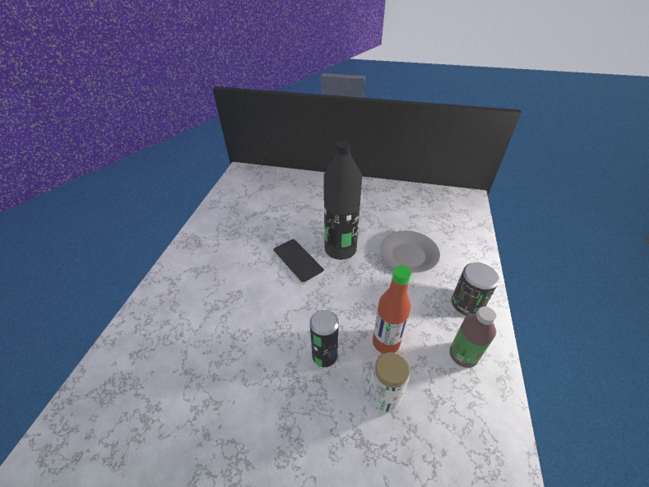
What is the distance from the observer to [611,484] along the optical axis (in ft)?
3.980

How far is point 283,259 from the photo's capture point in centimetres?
89.9

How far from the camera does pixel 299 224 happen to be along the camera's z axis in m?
1.008

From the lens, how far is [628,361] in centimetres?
153.6

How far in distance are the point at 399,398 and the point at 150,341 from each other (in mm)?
533

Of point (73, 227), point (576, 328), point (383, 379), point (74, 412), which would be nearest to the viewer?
point (383, 379)

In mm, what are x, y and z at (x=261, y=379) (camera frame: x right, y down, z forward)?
(-124, 271, 680)

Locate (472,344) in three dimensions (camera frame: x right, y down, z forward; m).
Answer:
(0.276, 0.187, 0.633)

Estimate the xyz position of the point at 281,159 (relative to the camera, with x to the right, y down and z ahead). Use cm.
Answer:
(-15.0, -29.8, 120.5)

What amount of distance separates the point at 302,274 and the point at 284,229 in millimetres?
190

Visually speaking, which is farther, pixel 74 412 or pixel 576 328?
pixel 576 328

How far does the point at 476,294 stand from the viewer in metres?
0.717

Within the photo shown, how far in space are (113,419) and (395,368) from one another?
0.525 m

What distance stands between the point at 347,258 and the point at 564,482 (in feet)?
3.883

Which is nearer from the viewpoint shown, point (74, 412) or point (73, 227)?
point (74, 412)

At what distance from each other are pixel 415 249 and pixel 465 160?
36.2 cm

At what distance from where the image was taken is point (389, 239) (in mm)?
935

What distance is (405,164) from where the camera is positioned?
3.655 ft

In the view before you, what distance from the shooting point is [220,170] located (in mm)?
2687

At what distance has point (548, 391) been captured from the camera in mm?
1445

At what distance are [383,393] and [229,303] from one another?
41.5 cm

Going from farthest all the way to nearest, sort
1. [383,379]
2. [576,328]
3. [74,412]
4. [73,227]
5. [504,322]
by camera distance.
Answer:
[73,227] > [576,328] > [504,322] > [74,412] > [383,379]
